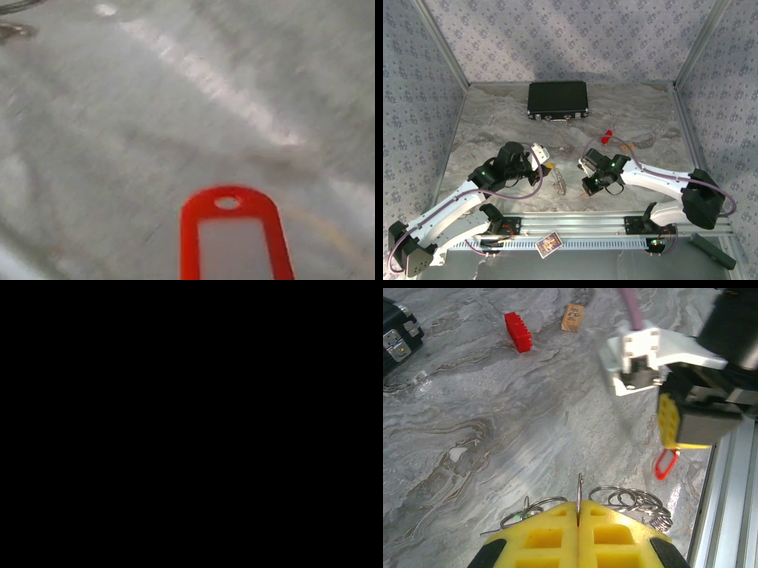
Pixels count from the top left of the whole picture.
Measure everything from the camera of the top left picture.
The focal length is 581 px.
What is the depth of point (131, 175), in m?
0.161
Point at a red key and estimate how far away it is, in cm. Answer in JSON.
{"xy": [236, 251], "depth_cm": 11.6}
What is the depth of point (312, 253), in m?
0.148
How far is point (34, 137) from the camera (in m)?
0.170
